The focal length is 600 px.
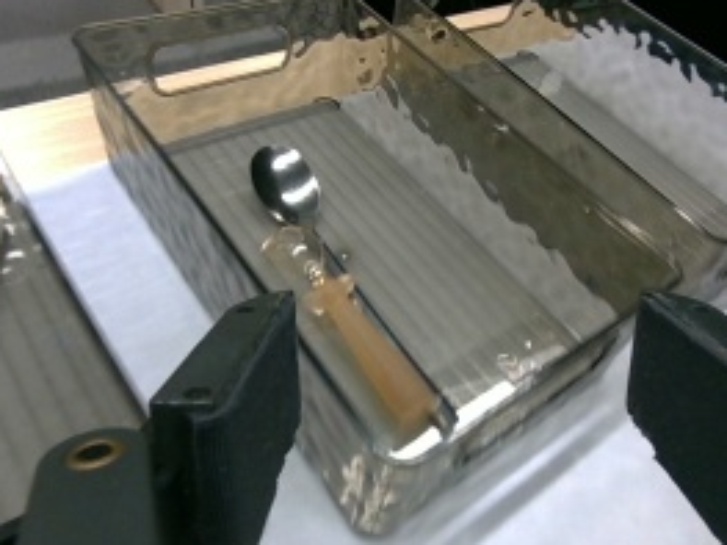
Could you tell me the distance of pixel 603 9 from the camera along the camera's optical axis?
0.425 metres

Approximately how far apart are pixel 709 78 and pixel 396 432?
312 mm

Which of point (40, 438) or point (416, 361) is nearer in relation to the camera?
point (40, 438)

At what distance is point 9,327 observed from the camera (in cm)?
27.1

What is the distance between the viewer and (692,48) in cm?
37.7

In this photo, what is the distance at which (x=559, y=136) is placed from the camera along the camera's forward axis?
12.03 inches

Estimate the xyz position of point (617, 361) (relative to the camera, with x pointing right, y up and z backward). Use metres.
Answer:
(0.130, -0.045, -0.295)

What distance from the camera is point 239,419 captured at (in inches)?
2.80

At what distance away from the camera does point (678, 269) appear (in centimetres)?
23.4

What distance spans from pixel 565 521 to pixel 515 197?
155 mm

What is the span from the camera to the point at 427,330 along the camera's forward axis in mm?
294

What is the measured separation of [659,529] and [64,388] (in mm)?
254

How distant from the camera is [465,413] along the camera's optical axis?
265 millimetres

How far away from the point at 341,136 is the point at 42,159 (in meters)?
0.176

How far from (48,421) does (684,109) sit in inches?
16.21

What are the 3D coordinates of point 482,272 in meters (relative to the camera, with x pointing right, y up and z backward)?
(0.065, 0.000, -0.323)

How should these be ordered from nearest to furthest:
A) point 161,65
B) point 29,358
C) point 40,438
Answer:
point 40,438, point 29,358, point 161,65

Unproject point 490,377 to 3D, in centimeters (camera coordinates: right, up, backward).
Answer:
(6.1, -5.0, -27.9)

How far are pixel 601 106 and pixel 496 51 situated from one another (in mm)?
96

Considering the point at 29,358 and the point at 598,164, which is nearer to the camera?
the point at 29,358

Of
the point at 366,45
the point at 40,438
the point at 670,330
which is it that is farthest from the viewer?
the point at 366,45

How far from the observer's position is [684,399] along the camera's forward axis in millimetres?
81
